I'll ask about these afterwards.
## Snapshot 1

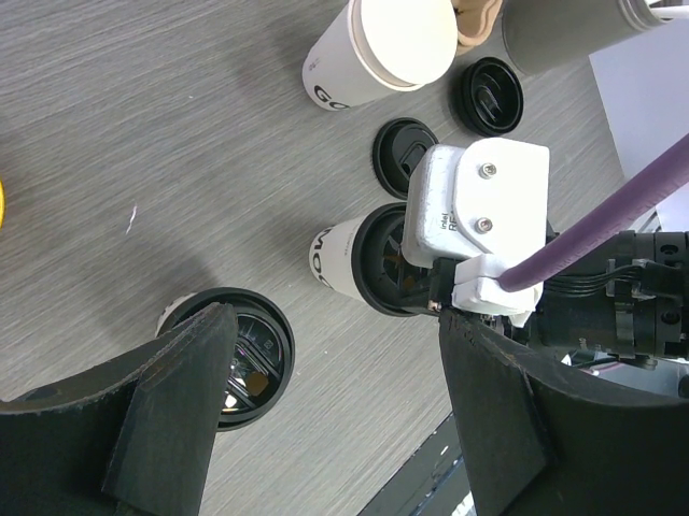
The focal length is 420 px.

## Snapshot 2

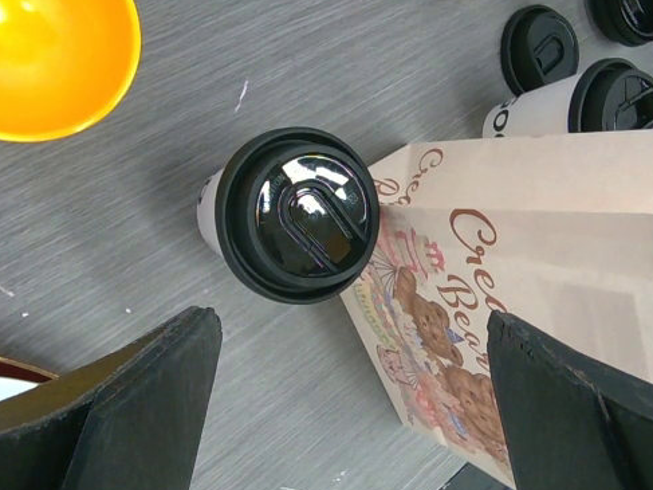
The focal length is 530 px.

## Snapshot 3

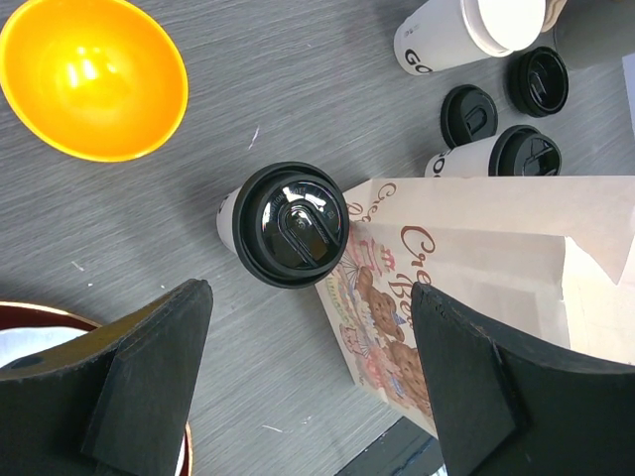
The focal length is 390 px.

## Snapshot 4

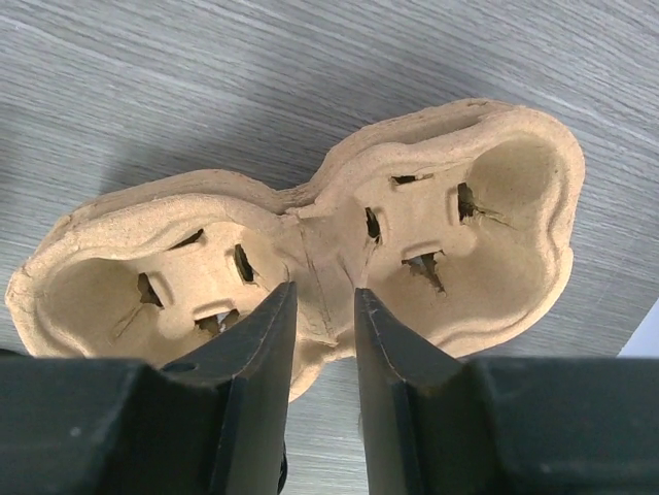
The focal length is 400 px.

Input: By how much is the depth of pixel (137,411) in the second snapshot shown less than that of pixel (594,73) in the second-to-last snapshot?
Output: 52.9 cm
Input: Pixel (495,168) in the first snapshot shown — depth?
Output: 14.0 cm
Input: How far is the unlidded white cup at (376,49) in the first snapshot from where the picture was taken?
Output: 29.3 cm
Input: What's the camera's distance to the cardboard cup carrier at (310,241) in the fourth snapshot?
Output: 14.0 cm
